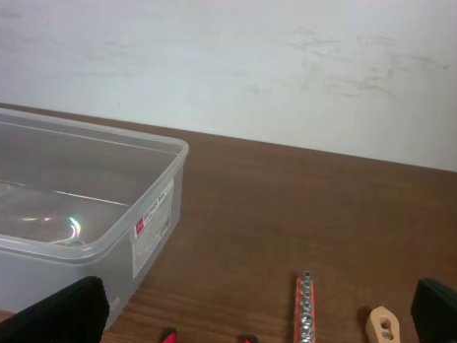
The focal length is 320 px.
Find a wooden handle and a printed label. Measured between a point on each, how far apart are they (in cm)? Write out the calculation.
Wooden handle: pixel (383, 324), depth ~ 28.1 cm
Printed label: pixel (151, 227), depth ~ 27.9 cm
Offset across the image ~ 22.2 cm
Depth offset = 28.1 - 27.9 = 0.2 cm
Distance = sqrt(offset across the image**2 + depth offset**2) = sqrt(22.2**2 + 0.2**2) = 22.2 cm
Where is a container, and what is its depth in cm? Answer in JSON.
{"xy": [63, 186], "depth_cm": 40.4}
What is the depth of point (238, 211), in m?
0.42
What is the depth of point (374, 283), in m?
0.34
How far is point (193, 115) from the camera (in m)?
0.63
